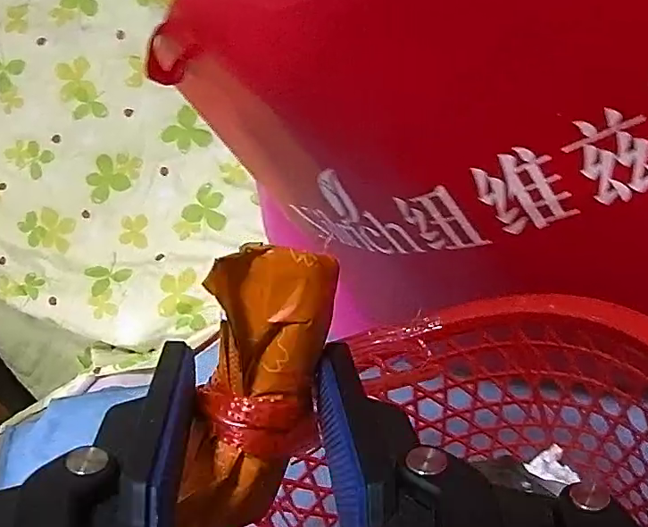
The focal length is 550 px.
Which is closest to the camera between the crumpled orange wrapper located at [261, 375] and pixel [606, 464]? crumpled orange wrapper located at [261, 375]
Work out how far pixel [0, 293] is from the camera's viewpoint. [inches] 40.2
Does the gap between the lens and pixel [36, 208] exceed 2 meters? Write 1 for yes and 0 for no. 0
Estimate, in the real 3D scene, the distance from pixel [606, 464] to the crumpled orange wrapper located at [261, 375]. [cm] 18.6
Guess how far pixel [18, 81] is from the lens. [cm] 100.7
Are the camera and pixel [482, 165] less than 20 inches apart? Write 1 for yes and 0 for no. 1
